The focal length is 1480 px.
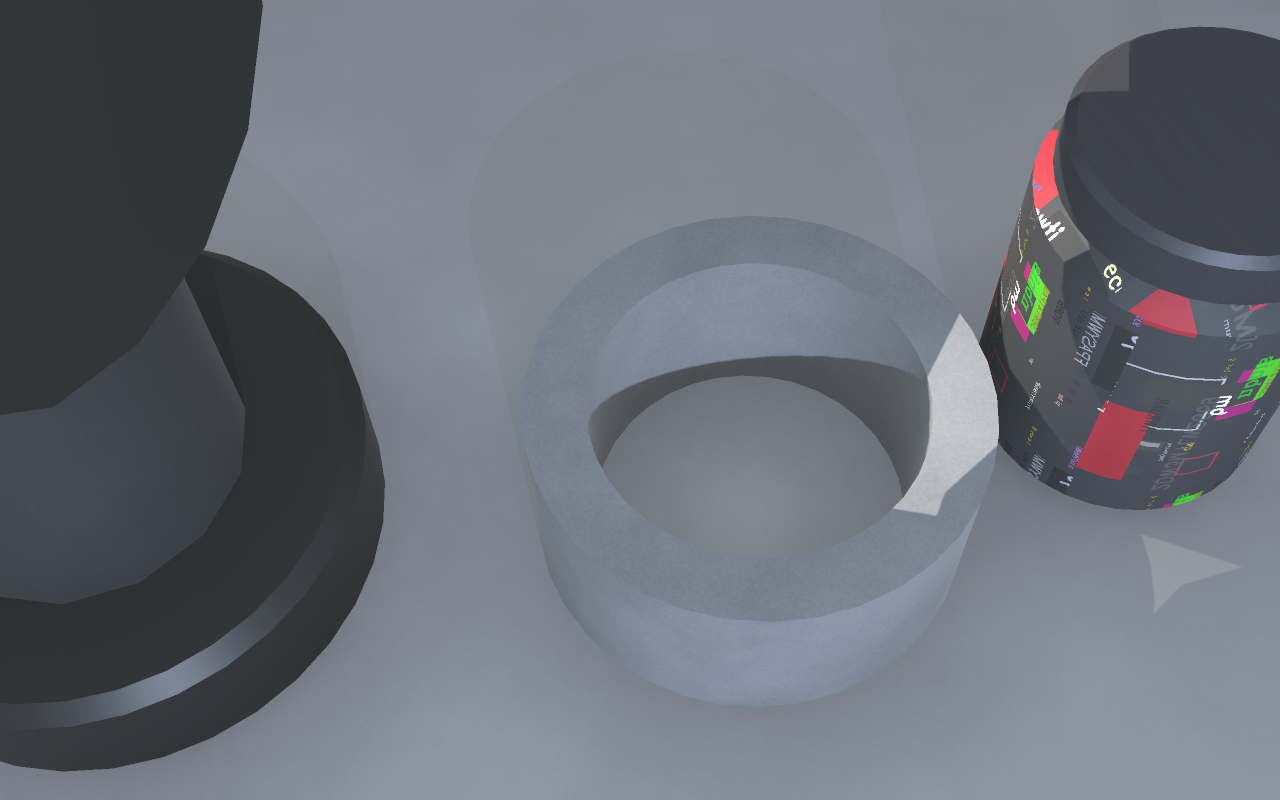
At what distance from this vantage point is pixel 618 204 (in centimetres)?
41.8

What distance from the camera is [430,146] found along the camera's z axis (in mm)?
431

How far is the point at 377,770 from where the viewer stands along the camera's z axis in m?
0.332

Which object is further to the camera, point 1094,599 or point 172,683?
point 1094,599

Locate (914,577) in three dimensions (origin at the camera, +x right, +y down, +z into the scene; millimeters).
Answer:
(56, 36, 303)

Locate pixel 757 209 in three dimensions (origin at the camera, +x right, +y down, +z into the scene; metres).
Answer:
(0.033, -0.053, 0.416)

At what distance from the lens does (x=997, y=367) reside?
1.161 ft

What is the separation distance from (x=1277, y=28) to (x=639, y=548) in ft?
0.915

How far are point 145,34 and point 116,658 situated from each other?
0.472ft

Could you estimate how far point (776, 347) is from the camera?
374mm

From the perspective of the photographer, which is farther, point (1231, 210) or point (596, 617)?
point (596, 617)

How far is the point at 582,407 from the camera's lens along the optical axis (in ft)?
1.068

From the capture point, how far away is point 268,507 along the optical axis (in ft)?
1.078

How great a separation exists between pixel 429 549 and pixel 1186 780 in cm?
18.1

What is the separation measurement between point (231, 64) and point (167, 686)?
0.134m

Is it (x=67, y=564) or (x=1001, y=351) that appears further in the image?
(x=1001, y=351)

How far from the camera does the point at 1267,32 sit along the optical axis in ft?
1.470

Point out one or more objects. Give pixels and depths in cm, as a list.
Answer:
- jar (1147, 275): 29.2 cm
